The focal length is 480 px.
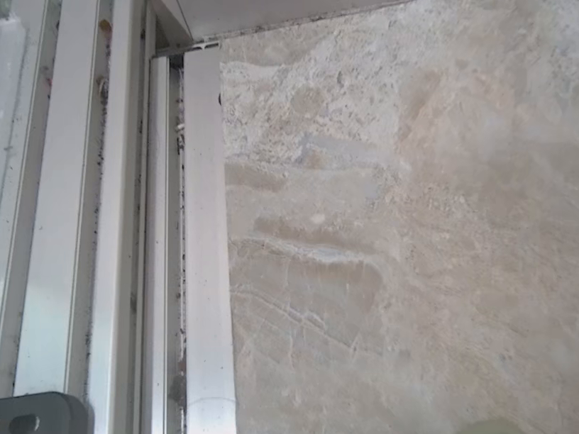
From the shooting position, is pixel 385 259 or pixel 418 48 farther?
pixel 418 48

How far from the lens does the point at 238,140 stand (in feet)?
0.774

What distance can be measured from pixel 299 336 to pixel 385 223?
0.057 m

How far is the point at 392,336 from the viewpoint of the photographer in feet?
0.583

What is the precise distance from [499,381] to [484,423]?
1.5 cm

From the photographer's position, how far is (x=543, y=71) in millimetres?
221

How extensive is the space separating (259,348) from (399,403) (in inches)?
2.26

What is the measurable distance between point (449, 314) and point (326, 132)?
9.8 centimetres

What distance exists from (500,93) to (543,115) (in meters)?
0.021

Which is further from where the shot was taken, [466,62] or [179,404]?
[466,62]

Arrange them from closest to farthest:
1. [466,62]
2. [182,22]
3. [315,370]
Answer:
[315,370]
[466,62]
[182,22]

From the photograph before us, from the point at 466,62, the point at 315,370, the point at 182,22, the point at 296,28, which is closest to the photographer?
the point at 315,370

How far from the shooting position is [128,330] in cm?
19.9

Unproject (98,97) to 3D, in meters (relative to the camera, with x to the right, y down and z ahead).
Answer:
(-0.099, -0.057, 0.263)

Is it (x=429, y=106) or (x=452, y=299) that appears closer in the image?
(x=452, y=299)

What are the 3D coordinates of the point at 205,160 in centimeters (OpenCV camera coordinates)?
(-3.9, -2.4, 23.4)

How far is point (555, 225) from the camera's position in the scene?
7.33 inches

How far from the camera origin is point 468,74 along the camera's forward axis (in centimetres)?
22.8

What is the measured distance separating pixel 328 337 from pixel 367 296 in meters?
0.022

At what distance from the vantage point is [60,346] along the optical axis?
0.199 meters

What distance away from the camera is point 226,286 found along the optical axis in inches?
7.92

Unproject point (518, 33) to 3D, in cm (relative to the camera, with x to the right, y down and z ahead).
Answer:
(11.3, -8.3, 23.4)

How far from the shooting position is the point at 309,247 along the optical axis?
202 millimetres
